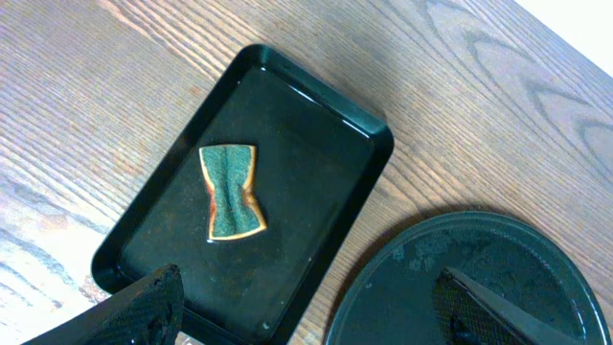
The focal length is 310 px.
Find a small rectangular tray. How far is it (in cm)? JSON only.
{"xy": [271, 109], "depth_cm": 34.3}
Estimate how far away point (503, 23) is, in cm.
42.3
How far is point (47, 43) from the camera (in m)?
0.31
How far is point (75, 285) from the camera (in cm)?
28.9
